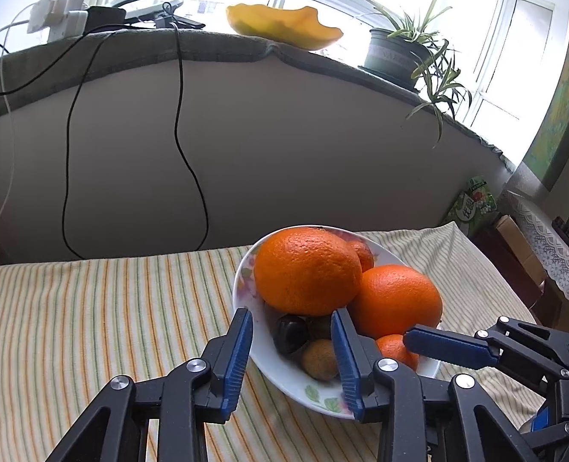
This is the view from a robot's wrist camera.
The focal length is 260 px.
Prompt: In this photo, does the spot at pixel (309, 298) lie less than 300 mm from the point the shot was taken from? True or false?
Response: true

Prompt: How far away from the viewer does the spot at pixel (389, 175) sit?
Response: It's about 533 mm away.

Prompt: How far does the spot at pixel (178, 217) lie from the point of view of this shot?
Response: Looks like 395 mm.

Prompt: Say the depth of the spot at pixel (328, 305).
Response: It's about 155 mm away.

